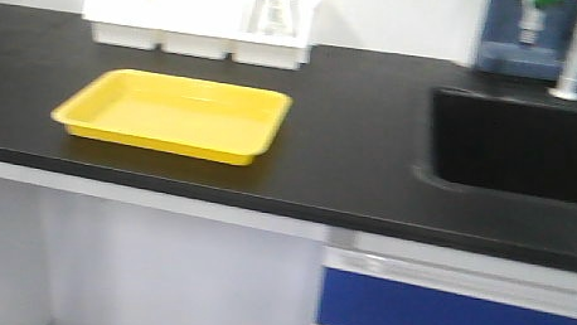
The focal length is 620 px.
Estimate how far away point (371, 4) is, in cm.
136.5
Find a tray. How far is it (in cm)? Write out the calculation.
Pixel: (183, 116)
Endpoints: (71, 97), (275, 131)
Size in the image = sqrt((275 - 71)^2 + (131 - 97)^2) = 207 px
True size ≈ 33.6 cm
Distance = focal length * true size / size in the image = 620 * 33.6 / 207 = 100.6 cm
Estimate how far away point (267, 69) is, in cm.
126.4
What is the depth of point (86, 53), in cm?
130.0
